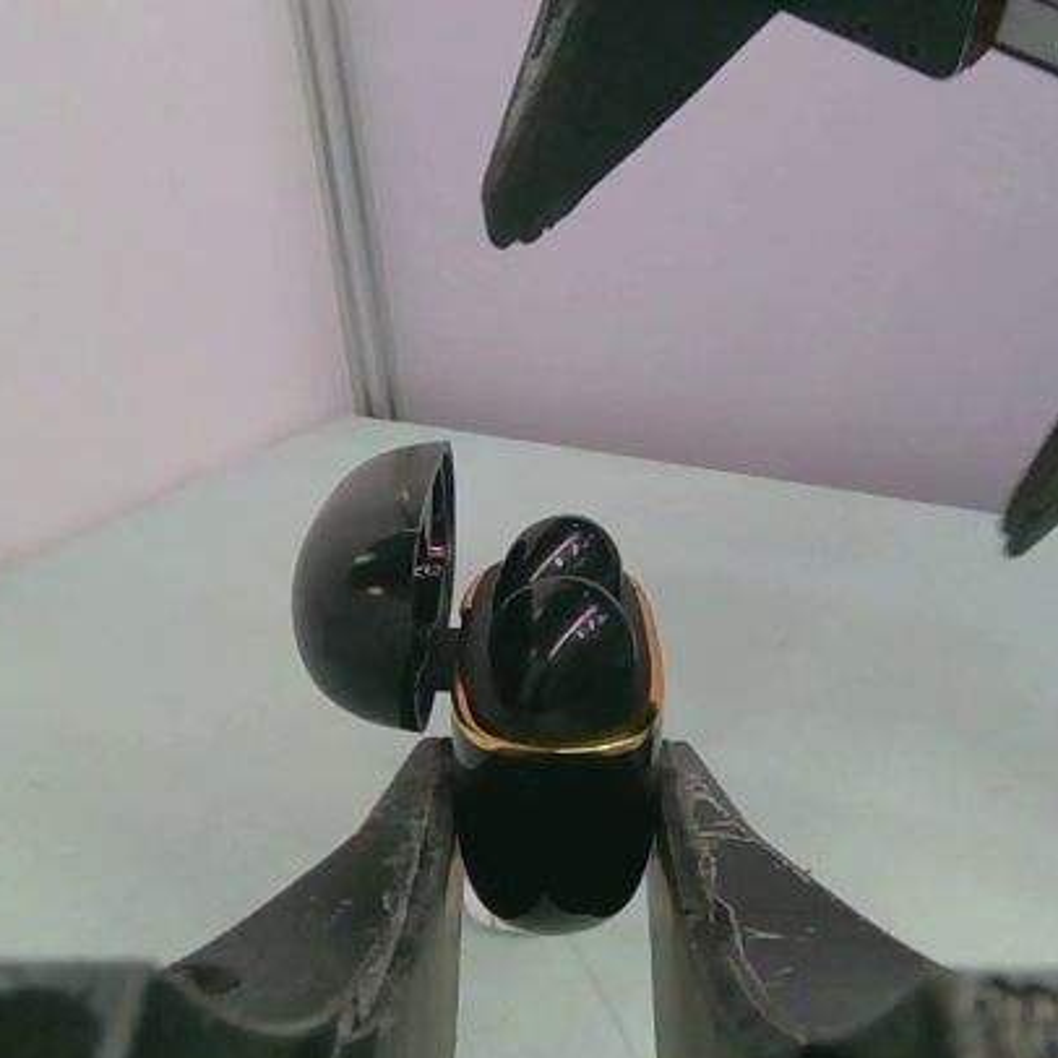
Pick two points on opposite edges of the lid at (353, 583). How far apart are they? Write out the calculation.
Physical size ≈ 1.6 cm
Edges: (293, 581), (451, 587)
Size in pixels = sqrt((451 - 293)^2 + (587 - 581)^2) = 158 px
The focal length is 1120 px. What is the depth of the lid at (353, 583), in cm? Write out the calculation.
Depth = focal length * physical size / size in pixels = 1120 * 1.6 / 158 = 11.3 cm
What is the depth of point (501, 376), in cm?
92.1
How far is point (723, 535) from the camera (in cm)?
70.5
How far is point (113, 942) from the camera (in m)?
0.425
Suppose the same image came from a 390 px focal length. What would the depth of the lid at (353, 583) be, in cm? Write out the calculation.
Depth = focal length * physical size / size in pixels = 390 * 1.6 / 158 = 3.9 cm
